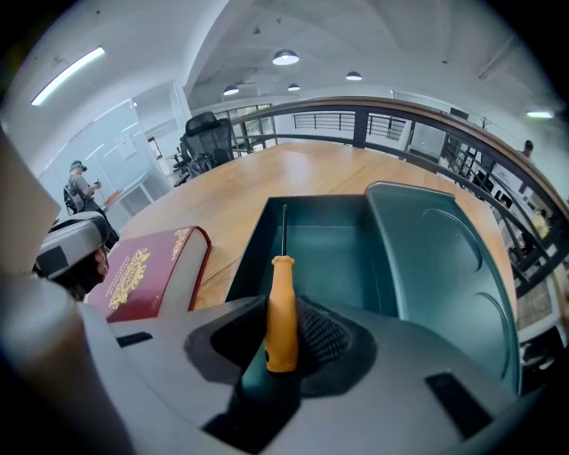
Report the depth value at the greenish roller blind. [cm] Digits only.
no greenish roller blind in this image
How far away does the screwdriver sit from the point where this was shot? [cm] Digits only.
9.8
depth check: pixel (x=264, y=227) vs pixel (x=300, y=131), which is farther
pixel (x=300, y=131)
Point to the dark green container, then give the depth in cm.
(x=331, y=244), 17.2 centimetres
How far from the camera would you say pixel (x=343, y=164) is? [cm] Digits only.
36.5
